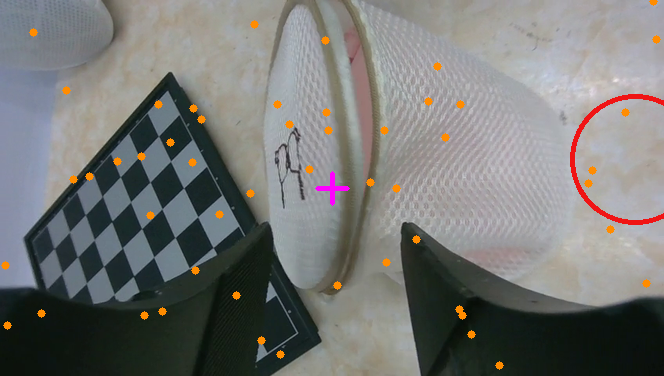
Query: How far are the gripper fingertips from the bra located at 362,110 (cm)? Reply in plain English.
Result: I'd put it at 5.3 centimetres.
